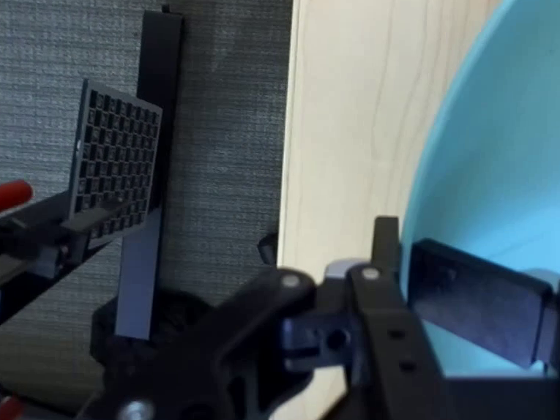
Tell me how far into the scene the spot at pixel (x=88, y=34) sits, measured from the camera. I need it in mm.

997

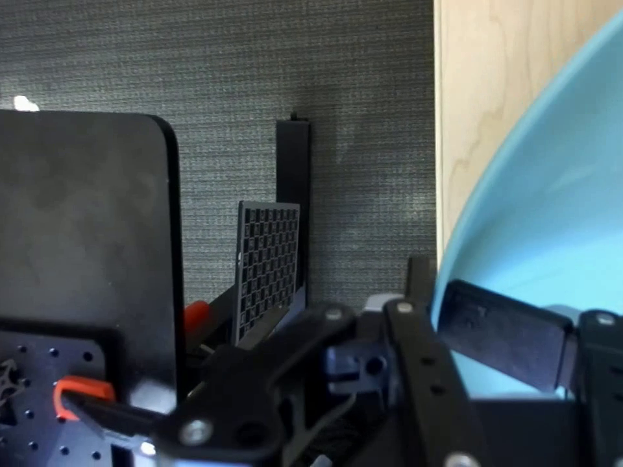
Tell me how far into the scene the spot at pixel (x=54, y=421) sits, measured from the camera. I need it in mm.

357

